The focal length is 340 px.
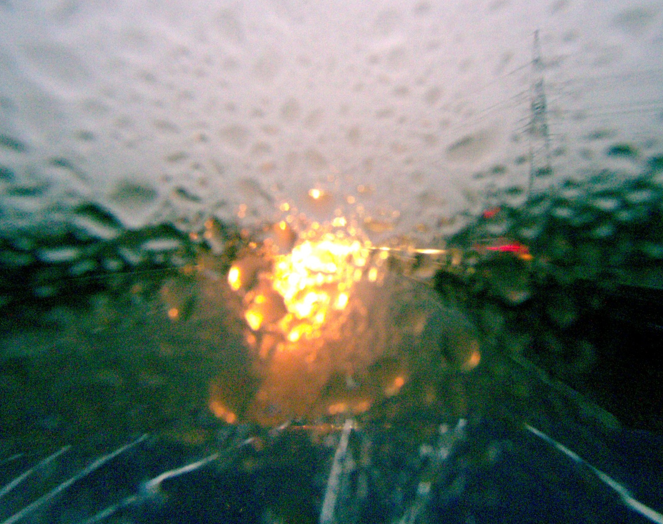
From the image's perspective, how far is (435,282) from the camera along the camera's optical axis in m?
12.3

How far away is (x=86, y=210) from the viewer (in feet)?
123

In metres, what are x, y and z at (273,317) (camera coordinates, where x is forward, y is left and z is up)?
(8.36, 1.37, -1.33)

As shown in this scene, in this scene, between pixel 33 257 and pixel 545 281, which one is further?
pixel 33 257

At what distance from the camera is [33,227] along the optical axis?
3256cm

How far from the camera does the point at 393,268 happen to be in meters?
21.3

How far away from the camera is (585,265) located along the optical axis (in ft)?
17.2

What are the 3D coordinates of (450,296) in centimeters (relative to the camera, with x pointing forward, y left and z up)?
(996, -358, -102)

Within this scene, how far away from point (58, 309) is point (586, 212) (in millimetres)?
69879

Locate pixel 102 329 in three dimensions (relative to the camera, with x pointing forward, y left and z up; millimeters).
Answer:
(7963, 5107, -1509)

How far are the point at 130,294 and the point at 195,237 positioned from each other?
89.1ft

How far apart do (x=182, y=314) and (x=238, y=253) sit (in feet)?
142

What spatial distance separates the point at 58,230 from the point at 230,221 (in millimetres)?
20462

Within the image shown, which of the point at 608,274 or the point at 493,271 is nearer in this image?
the point at 608,274

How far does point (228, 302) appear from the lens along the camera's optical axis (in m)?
11.1

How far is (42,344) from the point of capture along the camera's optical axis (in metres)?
7.00

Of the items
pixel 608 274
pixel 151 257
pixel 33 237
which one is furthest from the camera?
pixel 151 257

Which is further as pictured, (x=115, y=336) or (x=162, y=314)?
(x=162, y=314)

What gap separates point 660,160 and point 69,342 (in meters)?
72.9

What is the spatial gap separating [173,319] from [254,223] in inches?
2034

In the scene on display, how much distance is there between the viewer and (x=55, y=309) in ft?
37.4

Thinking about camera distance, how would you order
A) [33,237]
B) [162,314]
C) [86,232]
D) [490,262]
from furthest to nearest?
[86,232] → [33,237] → [162,314] → [490,262]

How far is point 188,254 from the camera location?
40281 millimetres
